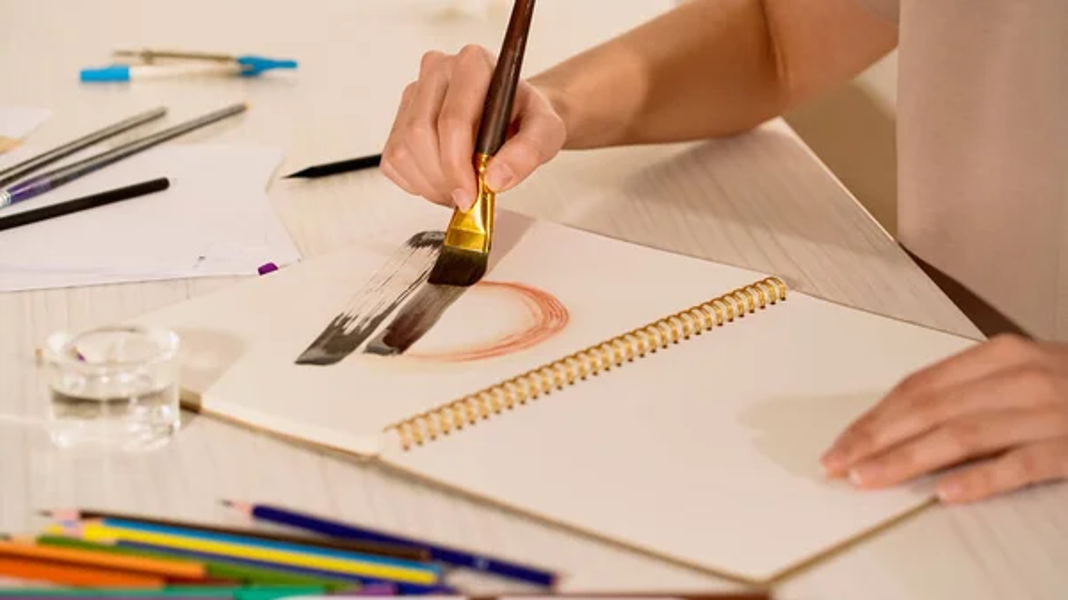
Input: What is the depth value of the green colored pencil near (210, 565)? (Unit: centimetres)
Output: 81.7
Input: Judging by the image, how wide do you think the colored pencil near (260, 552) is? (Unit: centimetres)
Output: 0.7
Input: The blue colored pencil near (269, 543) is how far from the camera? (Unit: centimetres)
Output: 84.2
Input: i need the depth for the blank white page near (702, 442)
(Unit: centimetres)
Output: 93.3
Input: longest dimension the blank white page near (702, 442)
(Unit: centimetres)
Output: 25.6
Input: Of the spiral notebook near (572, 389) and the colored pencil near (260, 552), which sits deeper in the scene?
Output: spiral notebook
